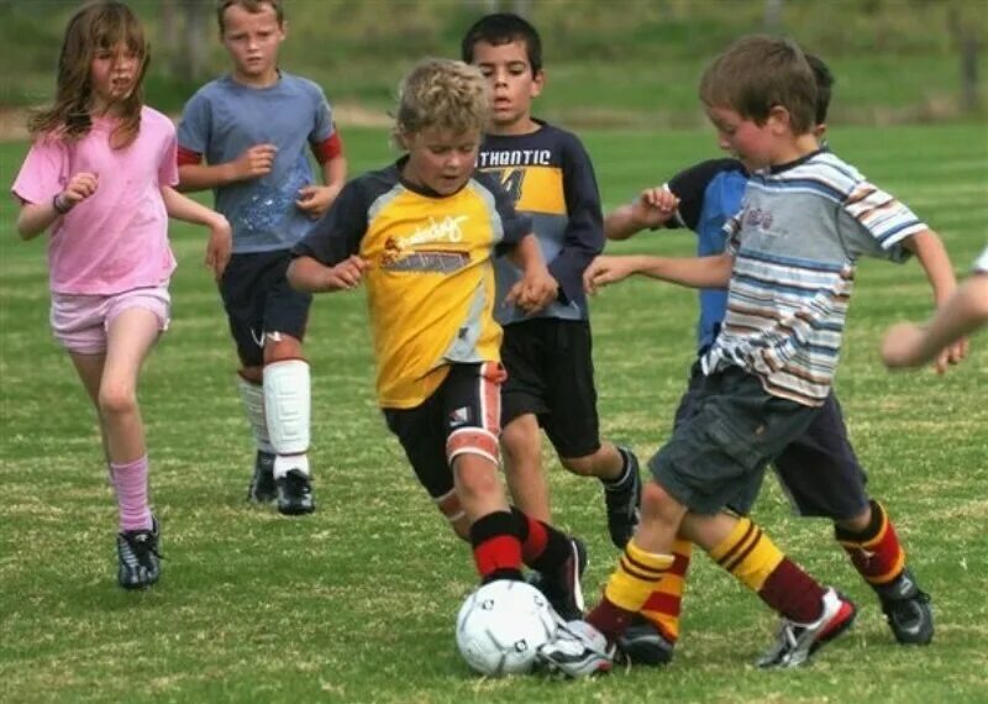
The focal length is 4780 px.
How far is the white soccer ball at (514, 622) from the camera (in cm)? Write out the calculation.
Opposite edges: (454, 628), (557, 628)
True size ≈ 26.9 cm
Apparent size = 557 − 454 = 103 px
Distance = focal length × true size ÷ apparent size = 4780 × 26.9 ÷ 103 = 1248.4 cm
